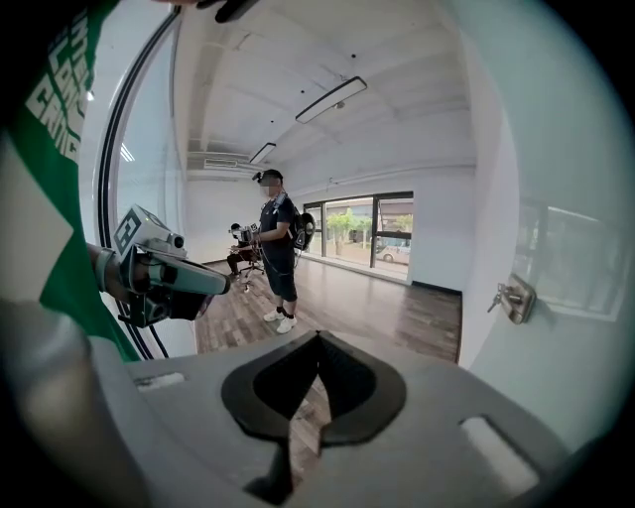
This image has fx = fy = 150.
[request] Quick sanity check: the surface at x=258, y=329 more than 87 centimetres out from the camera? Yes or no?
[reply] Yes
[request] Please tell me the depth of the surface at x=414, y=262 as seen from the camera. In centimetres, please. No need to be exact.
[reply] 236 centimetres
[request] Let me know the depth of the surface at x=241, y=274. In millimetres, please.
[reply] 3081 millimetres
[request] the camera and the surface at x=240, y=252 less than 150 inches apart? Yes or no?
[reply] Yes
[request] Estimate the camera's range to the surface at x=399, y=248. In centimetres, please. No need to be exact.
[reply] 270 centimetres
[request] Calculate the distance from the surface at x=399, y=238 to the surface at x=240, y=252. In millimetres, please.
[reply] 3205 millimetres
